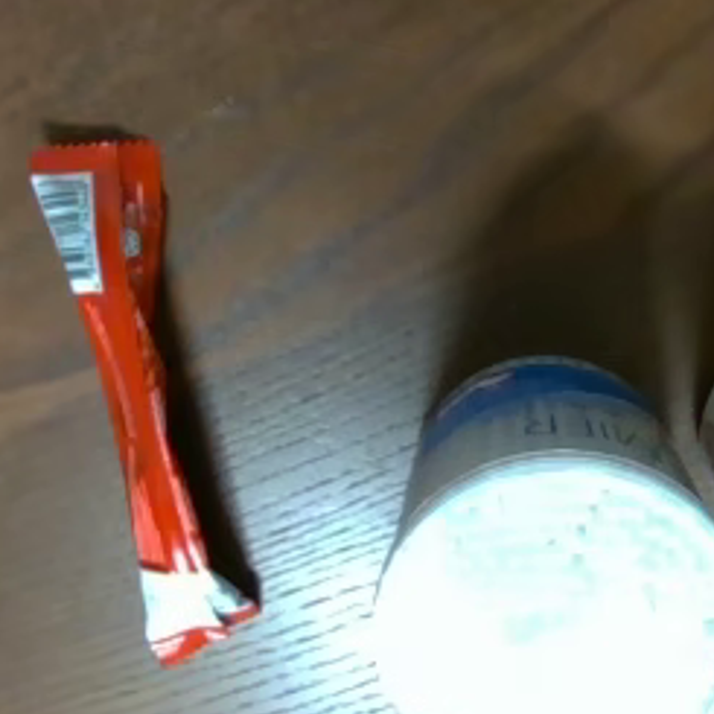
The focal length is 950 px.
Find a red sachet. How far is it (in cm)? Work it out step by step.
Location: (103, 176)
Opposite edges: (90, 144), (200, 648)
Size in pixels = √((200 − 90)² + (648 − 144)²) = 516 px
Physical size ≈ 14.9 cm
Distance = focal length × physical size / size in pixels = 950 × 14.9 / 516 = 27.4 cm
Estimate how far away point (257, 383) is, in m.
0.274
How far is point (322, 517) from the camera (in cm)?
28.5
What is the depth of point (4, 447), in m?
0.287
